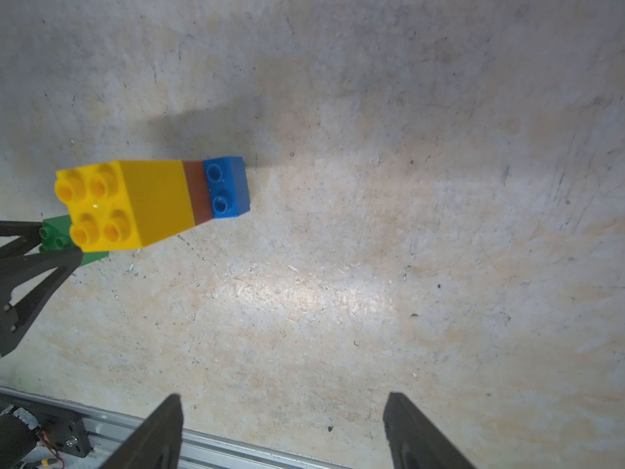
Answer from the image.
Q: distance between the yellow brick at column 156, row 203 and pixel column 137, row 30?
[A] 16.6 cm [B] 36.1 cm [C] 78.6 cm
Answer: A
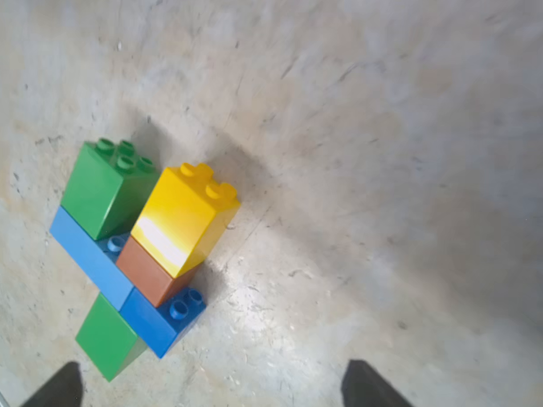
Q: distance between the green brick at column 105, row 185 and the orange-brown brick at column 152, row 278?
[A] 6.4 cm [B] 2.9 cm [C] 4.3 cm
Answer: C
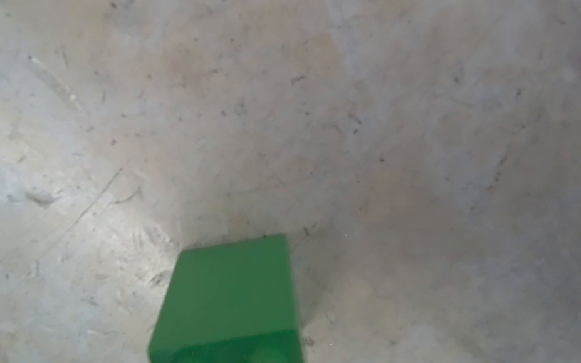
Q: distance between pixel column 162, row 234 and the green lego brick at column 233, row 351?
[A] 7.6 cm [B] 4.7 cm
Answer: B
